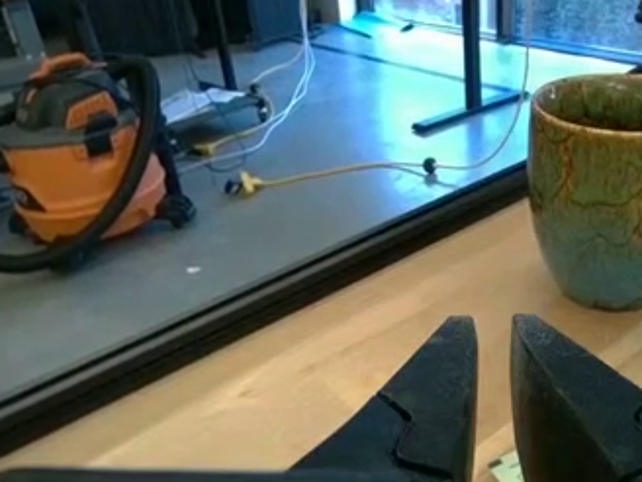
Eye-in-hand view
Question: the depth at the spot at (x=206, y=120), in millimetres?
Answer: Close to 3471 millimetres.

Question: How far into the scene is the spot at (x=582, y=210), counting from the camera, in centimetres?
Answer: Approximately 30.1 centimetres.

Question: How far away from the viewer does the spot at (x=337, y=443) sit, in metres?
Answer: Looks like 0.064 metres.

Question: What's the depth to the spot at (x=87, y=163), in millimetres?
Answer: I'd estimate 2291 millimetres.

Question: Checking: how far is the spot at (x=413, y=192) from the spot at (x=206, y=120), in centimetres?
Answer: About 136.3 centimetres.

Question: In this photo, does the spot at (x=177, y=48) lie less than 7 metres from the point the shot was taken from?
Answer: Yes

